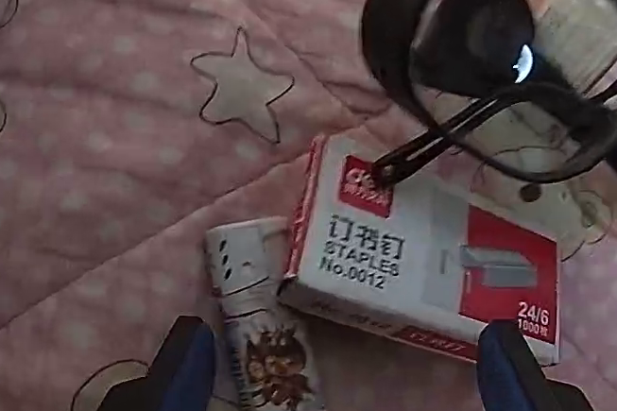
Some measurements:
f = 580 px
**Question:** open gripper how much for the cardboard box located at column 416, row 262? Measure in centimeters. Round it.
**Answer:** Around 4cm across.

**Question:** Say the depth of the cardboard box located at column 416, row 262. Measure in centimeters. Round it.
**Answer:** 12cm.

